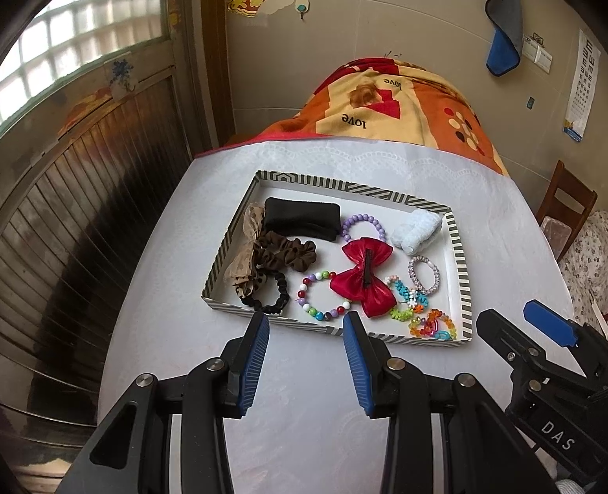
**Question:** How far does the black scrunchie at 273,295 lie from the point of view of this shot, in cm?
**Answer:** 29.5 centimeters

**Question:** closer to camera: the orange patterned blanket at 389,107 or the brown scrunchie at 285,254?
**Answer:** The brown scrunchie

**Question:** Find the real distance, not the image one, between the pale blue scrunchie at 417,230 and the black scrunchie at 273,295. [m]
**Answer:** 0.219 meters

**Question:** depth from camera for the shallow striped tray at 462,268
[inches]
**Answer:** 11.5 inches

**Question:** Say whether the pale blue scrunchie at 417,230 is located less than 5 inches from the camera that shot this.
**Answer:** No

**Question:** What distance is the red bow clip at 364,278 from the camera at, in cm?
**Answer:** 28.8 centimeters

